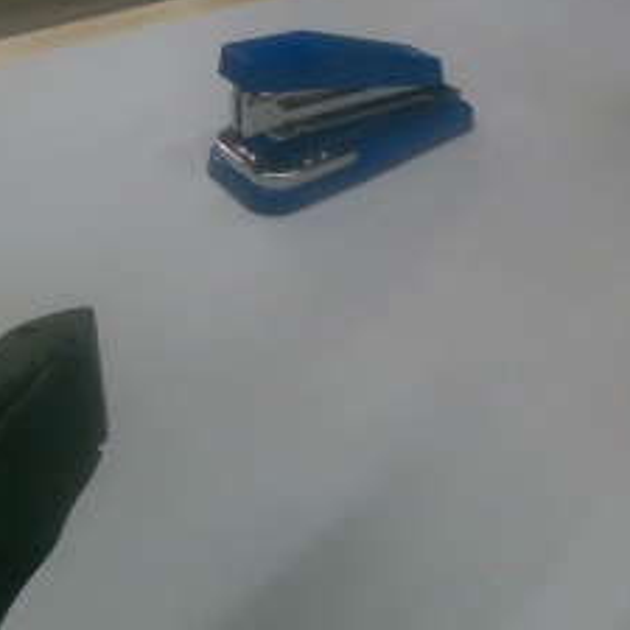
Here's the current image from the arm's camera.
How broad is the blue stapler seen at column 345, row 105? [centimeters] Approx. 6.7 cm
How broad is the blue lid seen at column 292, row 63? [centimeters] Approx. 2.3 cm
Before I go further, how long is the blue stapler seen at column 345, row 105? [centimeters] Approx. 10.9 cm
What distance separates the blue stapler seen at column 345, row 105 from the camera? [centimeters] Approx. 27.3 cm
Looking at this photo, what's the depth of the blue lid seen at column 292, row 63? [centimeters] Approx. 23.9 cm
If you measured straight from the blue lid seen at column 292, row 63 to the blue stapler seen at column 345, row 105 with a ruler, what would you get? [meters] Approx. 0.041 m
